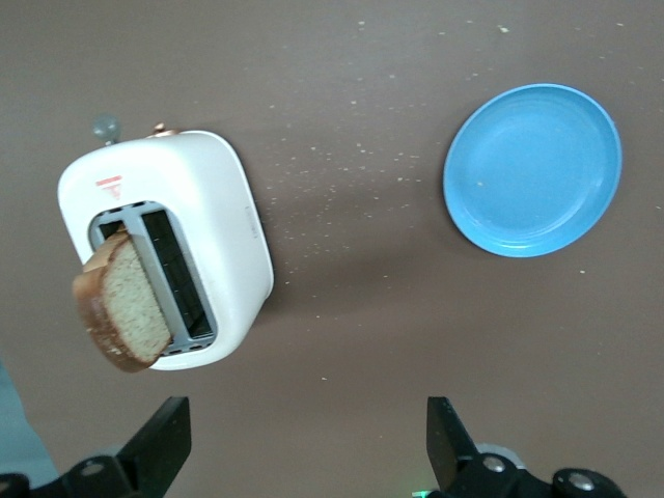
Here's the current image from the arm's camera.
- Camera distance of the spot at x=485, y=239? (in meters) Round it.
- 0.49 meters
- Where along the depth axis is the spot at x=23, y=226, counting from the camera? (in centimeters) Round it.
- 53 centimeters
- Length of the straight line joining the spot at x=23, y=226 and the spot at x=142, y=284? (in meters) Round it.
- 0.30 meters
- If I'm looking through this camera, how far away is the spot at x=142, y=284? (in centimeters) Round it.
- 36 centimeters
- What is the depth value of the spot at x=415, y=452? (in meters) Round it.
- 0.62 meters
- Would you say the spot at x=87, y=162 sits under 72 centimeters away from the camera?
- yep
